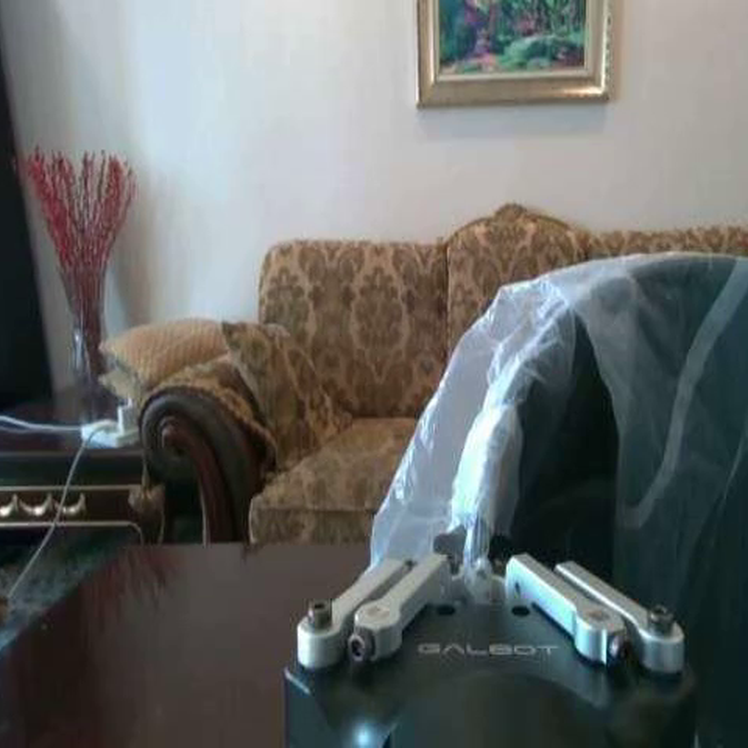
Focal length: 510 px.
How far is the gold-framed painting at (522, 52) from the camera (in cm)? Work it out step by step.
Physical size ~ 78.9 cm
Edges: (419, 52), (610, 52)
Size in pixels = 610 - 419 = 191 px
Distance from the camera = focal length * physical size / size in pixels = 510 * 78.9 / 191 = 210.7 cm
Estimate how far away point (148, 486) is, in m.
1.488
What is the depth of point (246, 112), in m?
2.210
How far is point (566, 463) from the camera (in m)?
0.245
